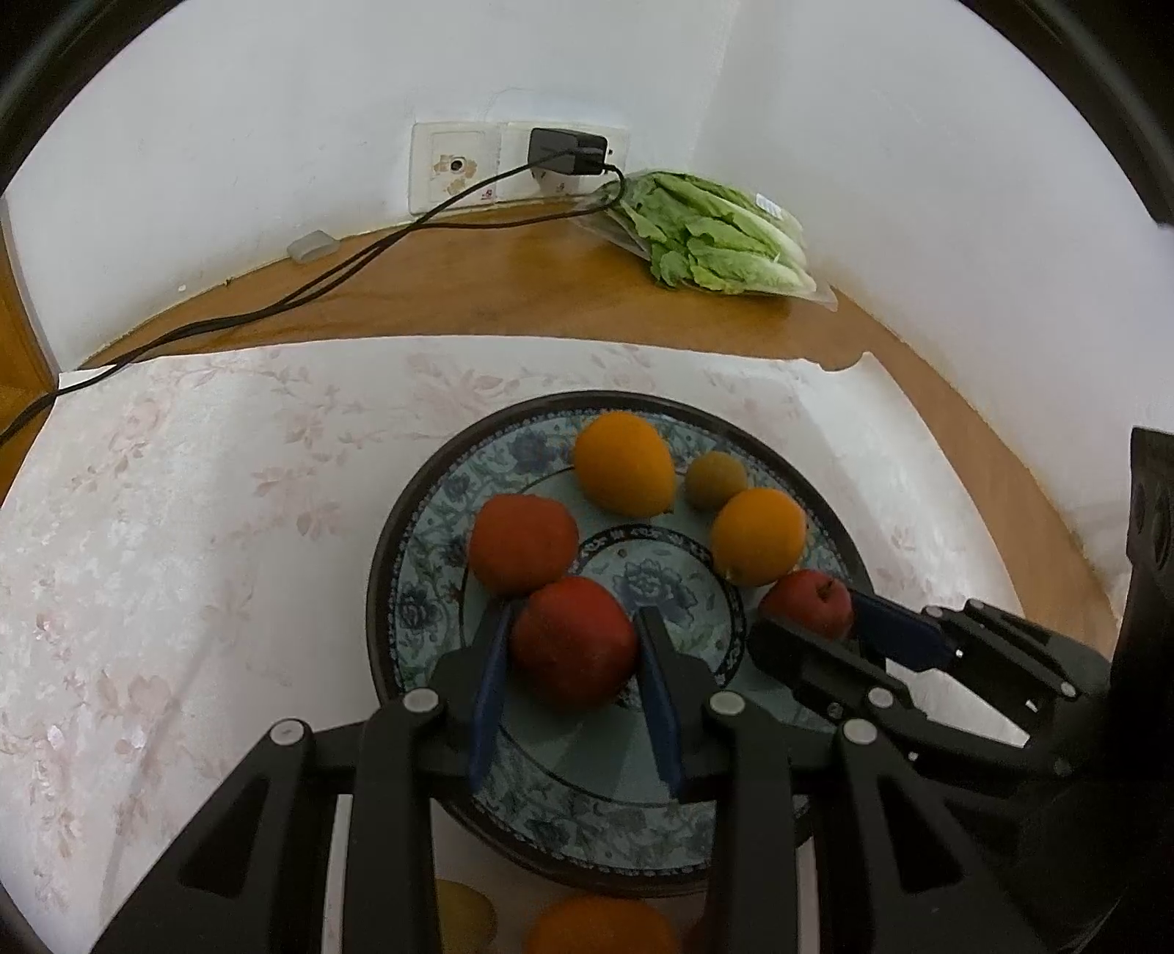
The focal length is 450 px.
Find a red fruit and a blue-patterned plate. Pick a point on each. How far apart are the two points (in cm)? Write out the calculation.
Red fruit: pixel (572, 641), depth ≈ 10.0 cm
Blue-patterned plate: pixel (572, 800), depth ≈ 10.0 cm
Gap in the image plane ≈ 4.7 cm
Depth gap = 10.0 - 10.0 = 0.0 cm
Total distance = √(gap in the image plane² + depth gap²) = √(4.7² + 0.0²) = 4.7 cm
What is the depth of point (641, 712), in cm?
12.1
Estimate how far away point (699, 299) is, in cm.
31.3
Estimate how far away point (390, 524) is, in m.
0.12
